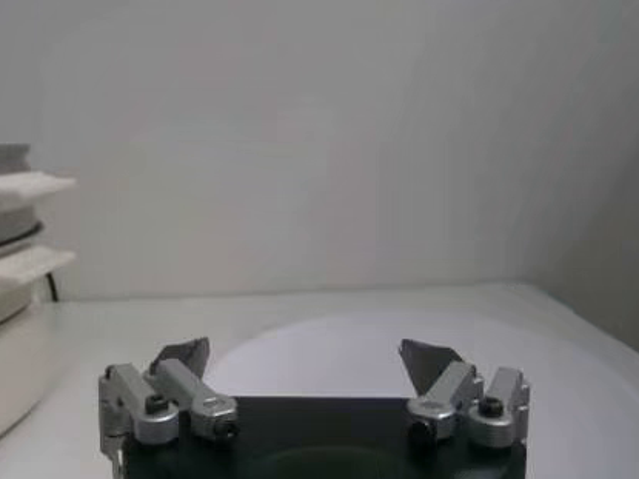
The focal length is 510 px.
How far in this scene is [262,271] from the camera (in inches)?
27.68

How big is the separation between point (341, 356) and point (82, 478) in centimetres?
24.6

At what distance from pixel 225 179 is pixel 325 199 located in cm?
13.7

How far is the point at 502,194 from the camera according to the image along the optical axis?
27.56 inches

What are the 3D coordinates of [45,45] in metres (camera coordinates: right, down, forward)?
(-0.353, -0.250, 0.617)

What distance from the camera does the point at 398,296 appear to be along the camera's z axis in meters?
0.678

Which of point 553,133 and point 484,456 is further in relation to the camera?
point 553,133

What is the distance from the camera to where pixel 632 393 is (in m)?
0.377

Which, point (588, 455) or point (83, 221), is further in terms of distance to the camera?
point (83, 221)

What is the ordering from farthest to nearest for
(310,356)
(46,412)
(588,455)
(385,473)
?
1. (310,356)
2. (46,412)
3. (588,455)
4. (385,473)

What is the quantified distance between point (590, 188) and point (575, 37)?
19.8 centimetres

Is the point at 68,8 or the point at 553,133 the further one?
the point at 553,133

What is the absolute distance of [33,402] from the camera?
16.01 inches

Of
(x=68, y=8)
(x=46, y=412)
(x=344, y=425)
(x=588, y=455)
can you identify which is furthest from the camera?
(x=68, y=8)

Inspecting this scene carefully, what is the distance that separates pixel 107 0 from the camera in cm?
61.0

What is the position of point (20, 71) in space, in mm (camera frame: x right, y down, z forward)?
(-389, -218, 622)

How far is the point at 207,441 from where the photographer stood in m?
0.142

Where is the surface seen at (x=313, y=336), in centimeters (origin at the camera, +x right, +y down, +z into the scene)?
(-0.7, 9.7, 51.1)

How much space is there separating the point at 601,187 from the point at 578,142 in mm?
71

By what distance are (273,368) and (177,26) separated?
0.442 meters

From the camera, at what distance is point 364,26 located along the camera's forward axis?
24.99 inches

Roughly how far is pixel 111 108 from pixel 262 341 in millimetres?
379

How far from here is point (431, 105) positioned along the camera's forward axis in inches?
26.15
